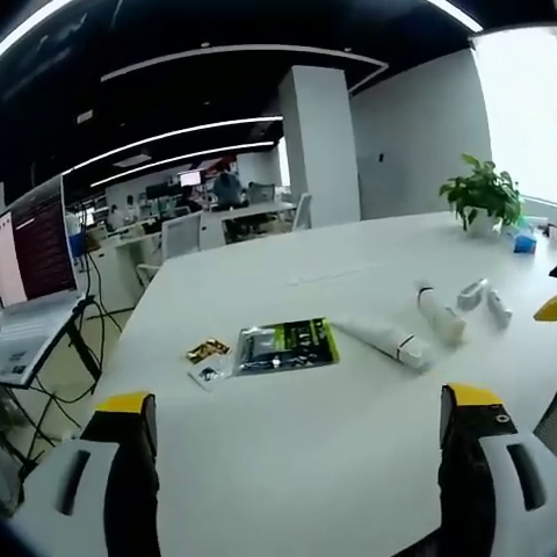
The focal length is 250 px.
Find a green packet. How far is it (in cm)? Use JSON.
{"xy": [282, 347], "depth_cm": 38.6}
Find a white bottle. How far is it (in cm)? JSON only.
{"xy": [447, 324], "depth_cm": 32.9}
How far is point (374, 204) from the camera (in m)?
3.88
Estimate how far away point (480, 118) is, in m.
1.64
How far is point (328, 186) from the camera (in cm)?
302.8
